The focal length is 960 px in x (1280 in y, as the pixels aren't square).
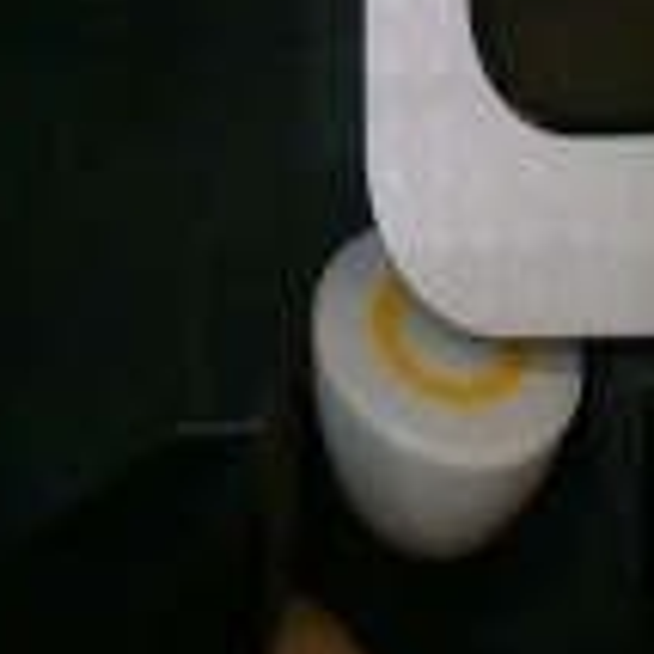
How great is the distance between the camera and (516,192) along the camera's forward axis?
12.7 centimetres

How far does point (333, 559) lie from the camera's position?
0.510ft

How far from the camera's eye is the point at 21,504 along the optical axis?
16.7 cm

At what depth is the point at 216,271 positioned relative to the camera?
0.159 meters

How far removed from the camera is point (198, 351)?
6.31 inches

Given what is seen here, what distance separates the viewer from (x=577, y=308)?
125mm

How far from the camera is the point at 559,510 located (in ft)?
0.490

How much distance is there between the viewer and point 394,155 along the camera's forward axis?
0.130m

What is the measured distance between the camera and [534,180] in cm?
12.6
